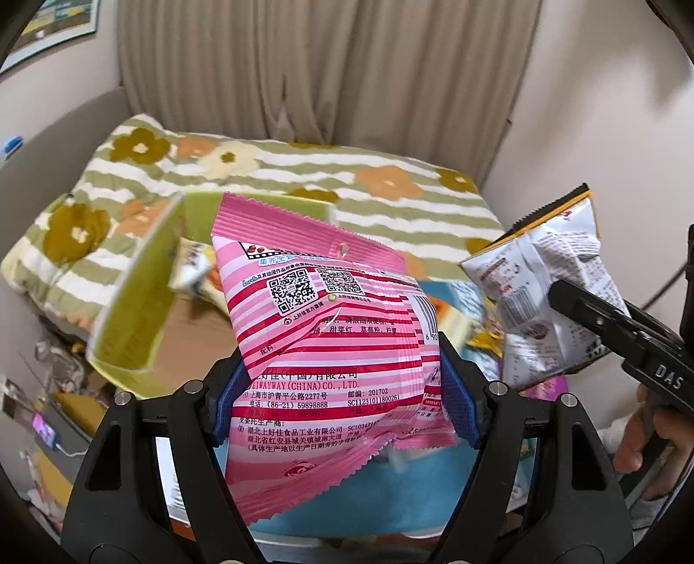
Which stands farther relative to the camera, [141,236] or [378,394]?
[141,236]

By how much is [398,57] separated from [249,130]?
0.83m

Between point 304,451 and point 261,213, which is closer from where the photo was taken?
point 304,451

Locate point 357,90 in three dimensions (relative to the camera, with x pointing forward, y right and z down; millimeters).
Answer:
(1092, 55, -857)

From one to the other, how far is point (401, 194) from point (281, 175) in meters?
0.48

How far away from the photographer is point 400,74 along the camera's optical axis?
1009 millimetres

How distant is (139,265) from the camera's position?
27.2cm

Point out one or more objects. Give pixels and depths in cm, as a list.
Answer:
- blue cloth (416,490): 22.9 cm
- open green box (143,300): 27.9 cm
- pink striped bag (325,343): 8.1 cm

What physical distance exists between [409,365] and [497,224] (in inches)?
44.52

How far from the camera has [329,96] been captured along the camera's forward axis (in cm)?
108.8

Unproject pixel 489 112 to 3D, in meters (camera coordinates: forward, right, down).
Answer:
(1.082, 0.751, -0.815)

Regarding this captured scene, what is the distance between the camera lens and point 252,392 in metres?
0.07

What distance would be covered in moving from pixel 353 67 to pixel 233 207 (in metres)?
1.31

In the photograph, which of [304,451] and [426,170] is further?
[426,170]

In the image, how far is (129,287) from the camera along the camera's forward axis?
0.825 feet

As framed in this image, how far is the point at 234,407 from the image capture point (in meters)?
0.07

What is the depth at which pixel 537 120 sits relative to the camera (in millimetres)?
859

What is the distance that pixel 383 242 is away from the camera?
0.82 meters
